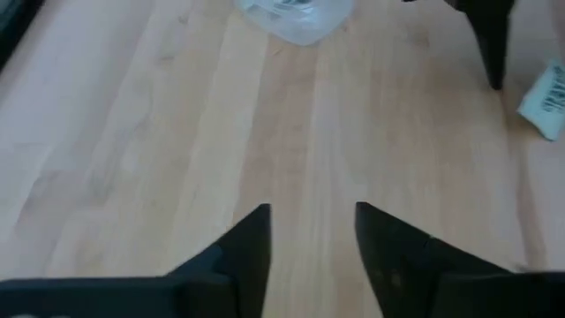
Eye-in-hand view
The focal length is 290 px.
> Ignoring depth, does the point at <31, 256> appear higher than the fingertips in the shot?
No.
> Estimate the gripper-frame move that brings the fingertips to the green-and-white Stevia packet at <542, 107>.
16.8 centimeters to the right, 2.4 centimeters up, 10.1 centimeters forward.
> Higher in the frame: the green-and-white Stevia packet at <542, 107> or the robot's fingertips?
The green-and-white Stevia packet at <542, 107>.
